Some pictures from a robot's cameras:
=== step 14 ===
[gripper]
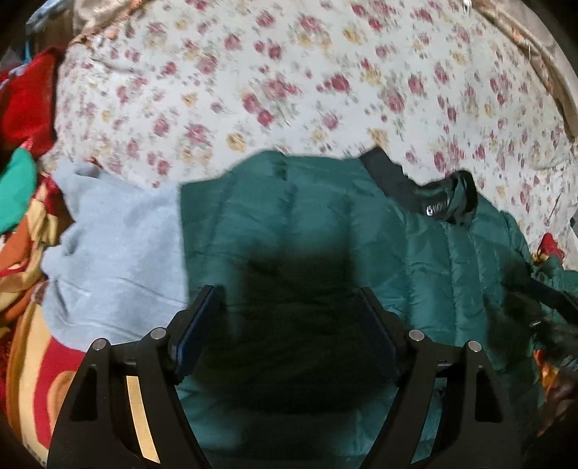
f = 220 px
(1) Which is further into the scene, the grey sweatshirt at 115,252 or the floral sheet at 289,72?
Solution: floral sheet
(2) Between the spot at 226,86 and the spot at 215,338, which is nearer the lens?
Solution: spot at 215,338
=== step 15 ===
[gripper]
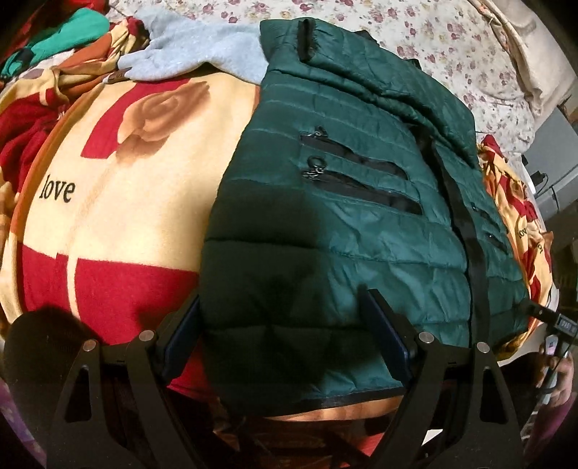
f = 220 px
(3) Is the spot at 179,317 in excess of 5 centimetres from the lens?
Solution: yes
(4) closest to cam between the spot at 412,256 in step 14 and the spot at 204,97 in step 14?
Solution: spot at 412,256 in step 14
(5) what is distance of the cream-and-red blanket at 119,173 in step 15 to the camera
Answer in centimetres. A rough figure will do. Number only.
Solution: 13
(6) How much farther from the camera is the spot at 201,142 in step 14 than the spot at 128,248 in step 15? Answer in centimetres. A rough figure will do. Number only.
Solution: 13
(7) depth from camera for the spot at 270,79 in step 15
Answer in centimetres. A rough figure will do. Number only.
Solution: 21
